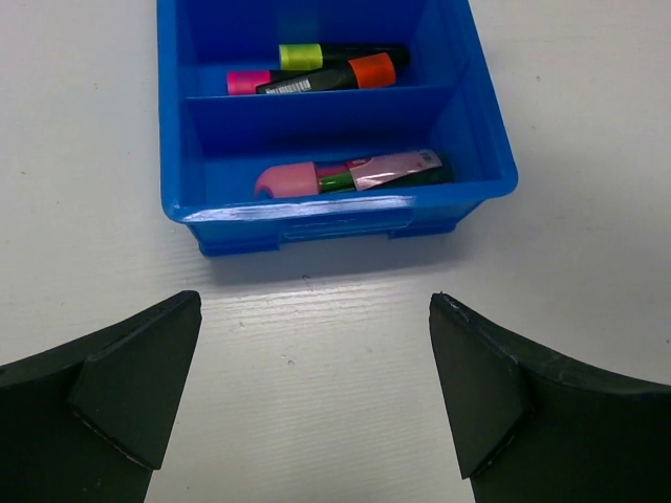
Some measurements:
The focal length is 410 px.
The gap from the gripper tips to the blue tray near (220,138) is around 19.1 cm.
